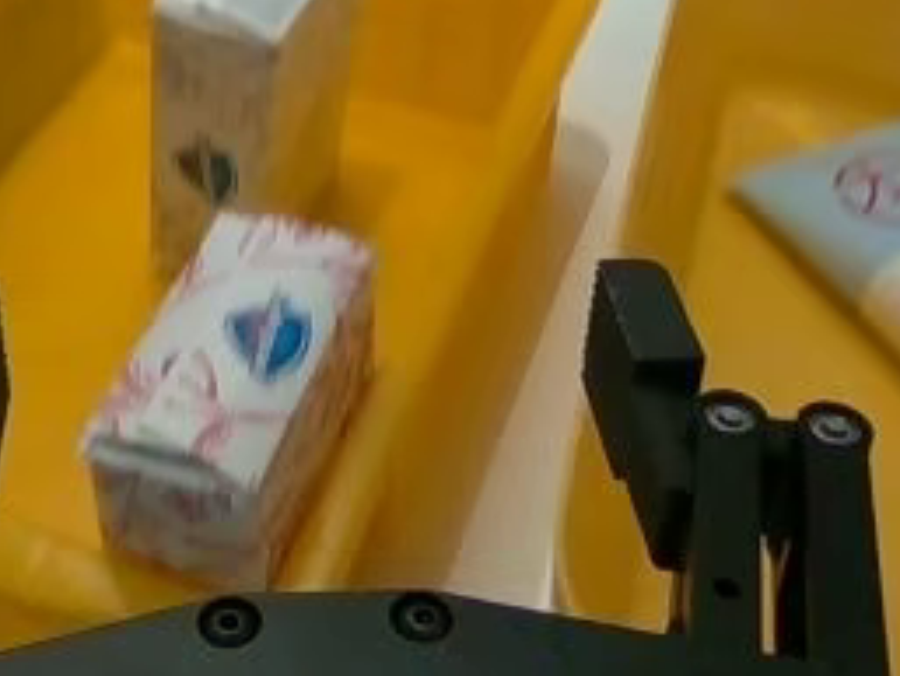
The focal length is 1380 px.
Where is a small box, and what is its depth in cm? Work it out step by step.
Pixel: (232, 401)
Edges: (151, 559), (313, 228)
Apparent size = sqrt((313 - 151)**2 + (559 - 228)**2) = 369 px
Real size ~ 6.9 cm
Depth = focal length * real size / apparent size = 1380 * 6.9 / 369 = 25.8 cm
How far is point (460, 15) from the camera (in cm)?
42.1
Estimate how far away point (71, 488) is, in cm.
35.3
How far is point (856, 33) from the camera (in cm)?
41.5
